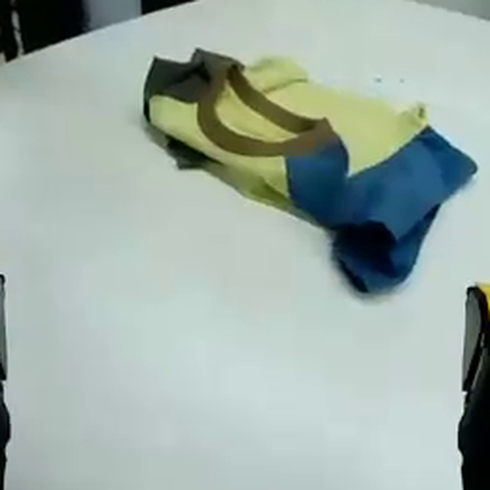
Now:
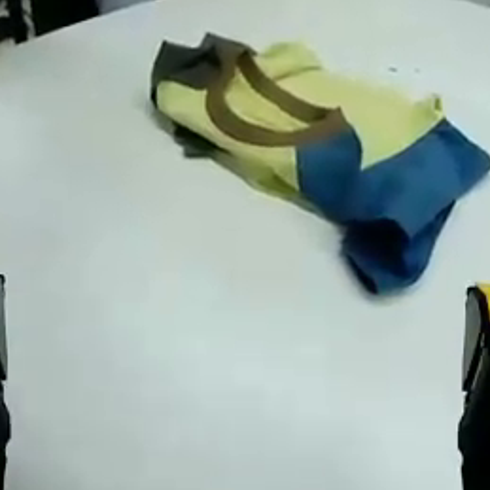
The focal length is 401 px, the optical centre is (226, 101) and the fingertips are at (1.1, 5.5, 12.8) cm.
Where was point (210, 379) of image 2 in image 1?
[209, 380]
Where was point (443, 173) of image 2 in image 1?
[428, 178]
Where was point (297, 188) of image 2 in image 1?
[288, 195]
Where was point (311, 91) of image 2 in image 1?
[298, 103]
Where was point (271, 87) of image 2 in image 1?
[260, 100]
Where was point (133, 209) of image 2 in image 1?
[128, 219]
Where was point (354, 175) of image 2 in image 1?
[342, 182]
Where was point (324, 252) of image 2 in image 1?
[315, 257]
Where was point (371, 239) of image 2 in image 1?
[360, 241]
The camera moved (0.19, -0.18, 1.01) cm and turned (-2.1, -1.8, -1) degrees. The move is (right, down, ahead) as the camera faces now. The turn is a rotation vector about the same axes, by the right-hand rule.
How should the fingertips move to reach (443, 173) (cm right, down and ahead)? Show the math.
Match in image 1: (428, 178)
Lens distortion: too large to triangulate
Depth by eye ≈ 27.2 cm
Right of the camera ≈ 16.7 cm
Down from the camera ≈ 5.5 cm
From the fingertips = (right, down, depth) - fingertips = (16.7, 5.5, 27.2) - (1.1, 5.5, 12.8) = (15.6, 0.0, 14.4) cm
Between the fingers? no
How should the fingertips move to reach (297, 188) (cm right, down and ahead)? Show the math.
Match in image 1: (288, 195)
Lens distortion: small
Corrected for the turn = (288, 195) rotated by (2.1, 1.8, 1) degrees = (299, 181)
Disparity in y = 181 - 188 = -7 px, too small to triangulate
Depth by eye ≈ 28.3 cm
Right of the camera ≈ 5.2 cm
Down from the camera ≈ 6.3 cm
From the fingertips = (right, down, depth) - fingertips = (5.2, 6.3, 28.3) - (1.1, 5.5, 12.8) = (4.1, 0.8, 15.5) cm
Between the fingers? no
